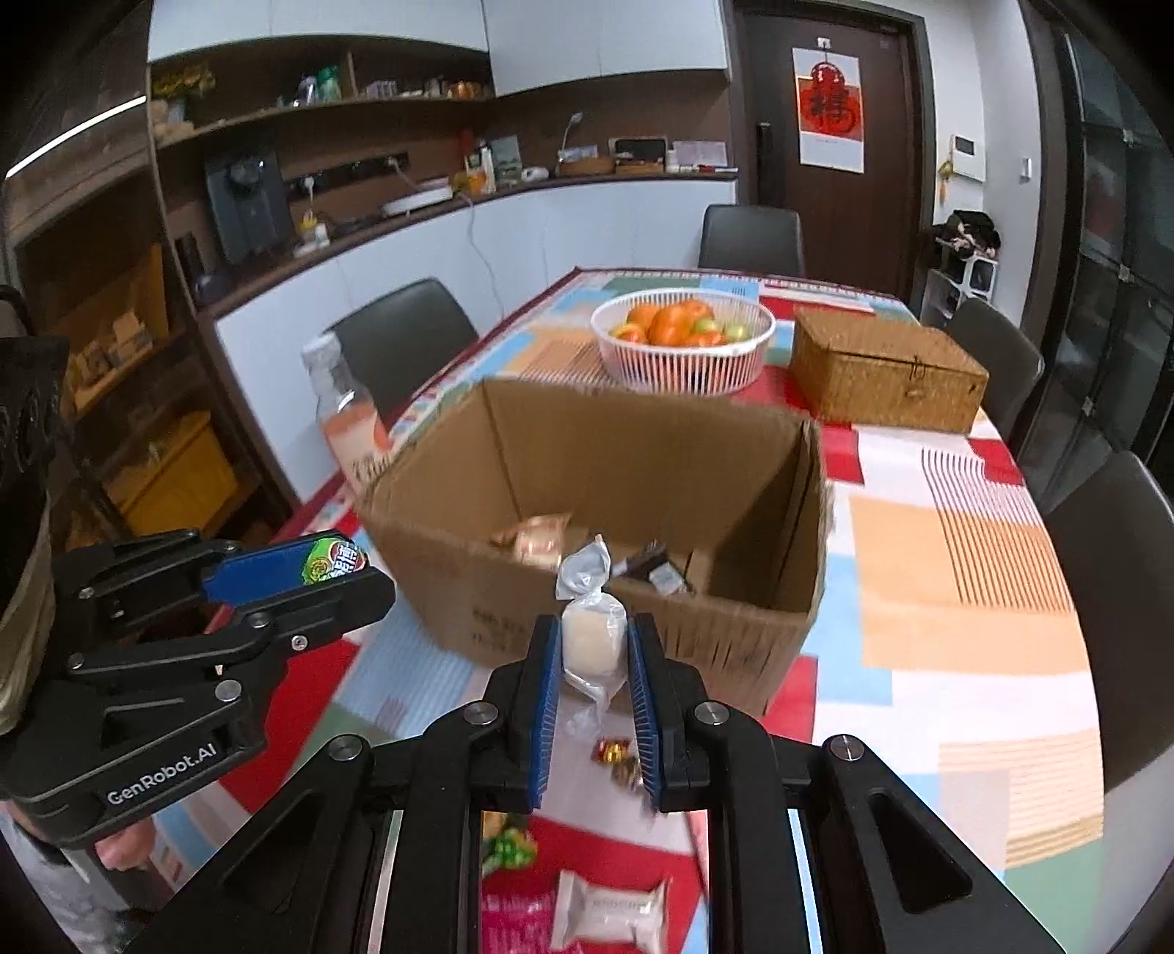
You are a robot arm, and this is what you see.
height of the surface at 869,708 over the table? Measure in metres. The surface at 869,708 is 0.000 meters above the table.
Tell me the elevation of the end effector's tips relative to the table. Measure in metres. To bring its tips level with the table, the hand must descend 0.176 meters.
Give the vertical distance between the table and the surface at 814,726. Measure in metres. Measured up from the table, the surface at 814,726 is at 0.000 meters.
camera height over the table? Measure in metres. The camera is 0.290 meters above the table.
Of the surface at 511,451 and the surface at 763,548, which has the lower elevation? Of the surface at 511,451 and the surface at 763,548, the surface at 763,548 is lower.
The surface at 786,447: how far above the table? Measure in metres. The surface at 786,447 is 0.128 meters above the table.
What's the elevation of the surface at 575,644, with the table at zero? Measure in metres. Relative to the table, the height of the surface at 575,644 is 0.190 meters.
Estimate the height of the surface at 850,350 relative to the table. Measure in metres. The surface at 850,350 is 0.094 meters above the table.
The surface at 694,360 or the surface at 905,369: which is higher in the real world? Of the surface at 694,360 and the surface at 905,369, the surface at 905,369 is higher.
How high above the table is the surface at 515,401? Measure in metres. The surface at 515,401 is 0.136 meters above the table.
